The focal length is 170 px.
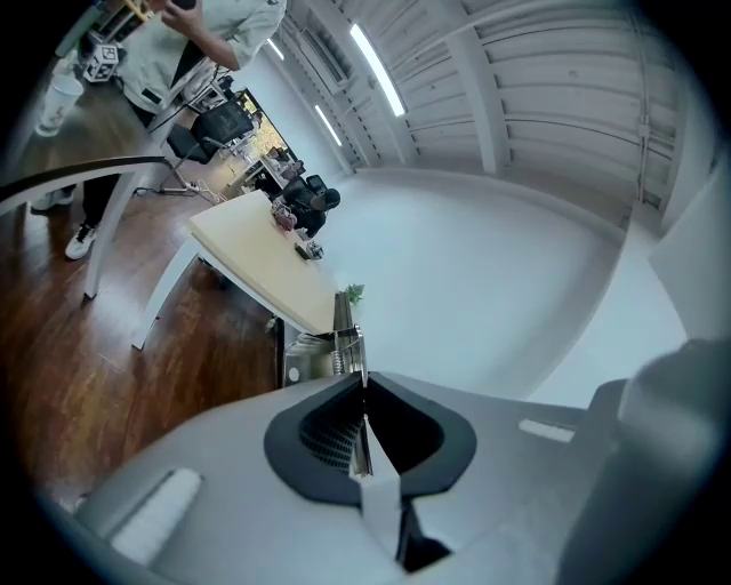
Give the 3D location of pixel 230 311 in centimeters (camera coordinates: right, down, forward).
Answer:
(-106.7, 17.4, 115.7)

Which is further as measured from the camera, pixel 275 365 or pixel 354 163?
pixel 354 163

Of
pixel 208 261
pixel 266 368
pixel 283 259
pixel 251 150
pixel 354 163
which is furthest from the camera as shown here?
pixel 354 163

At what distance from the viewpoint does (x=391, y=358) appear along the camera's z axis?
93.3cm

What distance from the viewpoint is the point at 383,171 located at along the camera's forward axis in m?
3.349

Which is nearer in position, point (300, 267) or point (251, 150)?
point (300, 267)

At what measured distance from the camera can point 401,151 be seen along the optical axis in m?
2.477

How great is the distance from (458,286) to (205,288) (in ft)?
5.861

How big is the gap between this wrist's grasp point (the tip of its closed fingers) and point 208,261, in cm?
57.3

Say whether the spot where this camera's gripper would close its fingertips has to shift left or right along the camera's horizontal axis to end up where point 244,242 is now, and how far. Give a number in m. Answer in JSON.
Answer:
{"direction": "left", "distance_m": 0.442}

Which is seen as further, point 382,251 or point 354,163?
point 354,163

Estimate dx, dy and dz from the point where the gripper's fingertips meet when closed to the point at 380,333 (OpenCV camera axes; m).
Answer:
(0.090, 0.223, 0.960)

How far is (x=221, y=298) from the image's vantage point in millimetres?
1132

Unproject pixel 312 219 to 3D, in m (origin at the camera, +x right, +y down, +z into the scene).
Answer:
(-0.540, -0.708, 1.651)

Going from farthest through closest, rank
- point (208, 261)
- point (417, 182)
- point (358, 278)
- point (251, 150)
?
point (251, 150), point (417, 182), point (358, 278), point (208, 261)

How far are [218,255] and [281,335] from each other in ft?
4.204

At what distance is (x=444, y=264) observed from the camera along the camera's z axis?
3.808 feet

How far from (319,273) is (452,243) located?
105.0cm

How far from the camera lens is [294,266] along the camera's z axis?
2.843 ft

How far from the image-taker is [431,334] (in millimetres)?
912

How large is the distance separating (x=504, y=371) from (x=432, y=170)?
2518mm

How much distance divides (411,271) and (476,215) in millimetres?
813

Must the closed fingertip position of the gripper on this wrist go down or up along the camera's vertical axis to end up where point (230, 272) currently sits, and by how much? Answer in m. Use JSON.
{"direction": "up", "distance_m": 0.104}

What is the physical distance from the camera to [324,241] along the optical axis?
2397 mm

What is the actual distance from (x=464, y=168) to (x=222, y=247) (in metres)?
2.481

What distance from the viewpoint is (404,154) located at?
8.279 ft

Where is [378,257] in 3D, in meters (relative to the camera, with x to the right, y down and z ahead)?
(0.121, -0.292, 1.568)
